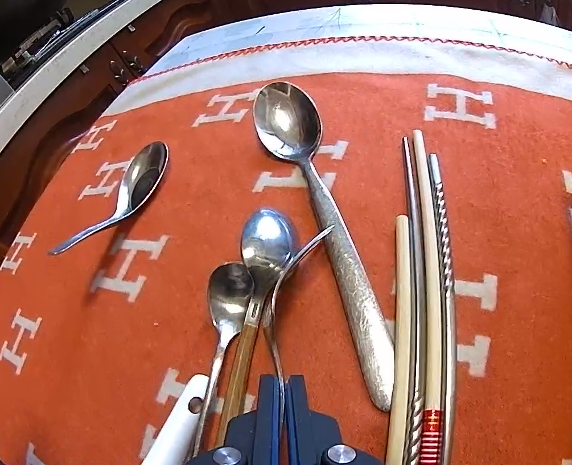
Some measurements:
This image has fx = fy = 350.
How big is the depth gap between the spot at pixel x=231, y=46 and the spot at pixel x=210, y=308?
1) 0.469 metres
2) 0.997 metres
3) 0.220 metres
3) 0.220 metres

The spot at pixel x=121, y=349 is how far from the camera?
1) 0.309 metres
2) 0.160 metres
2) 0.160 metres

So how far away from us is the spot at pixel x=442, y=198 in this picture?
1) 0.154 metres
2) 0.042 metres
3) 0.080 metres
4) 0.296 metres
1) 0.154 metres

How far away from the viewer does the spot at pixel x=275, y=134 sit?
1) 0.045 metres
2) 0.096 metres
3) 0.206 metres
3) 0.206 metres

Depth to the spot at pixel x=321, y=344, please.
1) 0.020 metres
2) 0.071 metres
3) 0.134 metres
4) 0.038 metres
3) 0.134 metres

distance from camera to the spot at pixel x=290, y=39?
1) 0.151 metres
2) 0.331 metres
2) 0.331 metres

